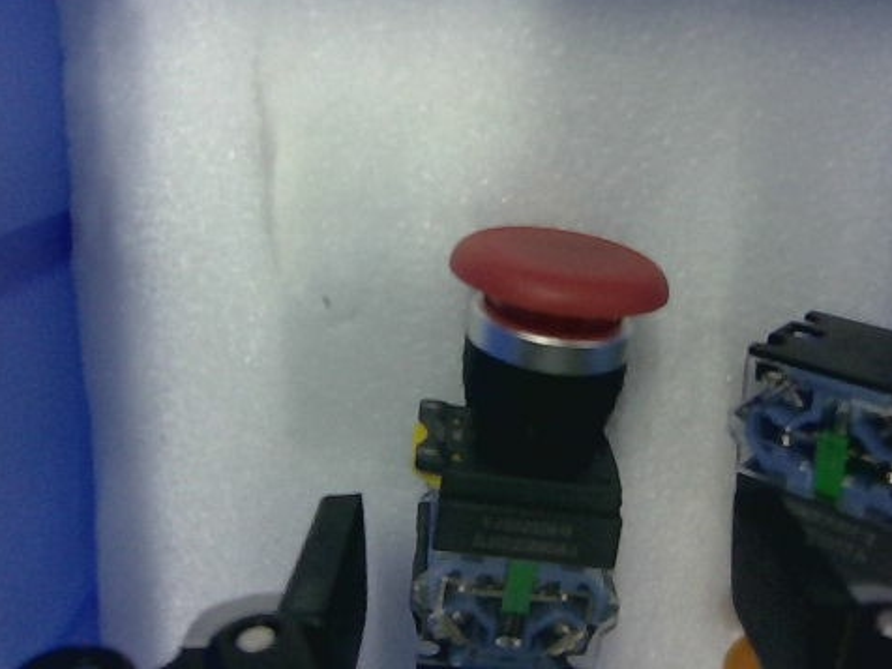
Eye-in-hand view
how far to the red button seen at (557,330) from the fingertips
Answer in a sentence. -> From the end effector fingertips to the red button seen at (557,330) it is 4.1 cm.
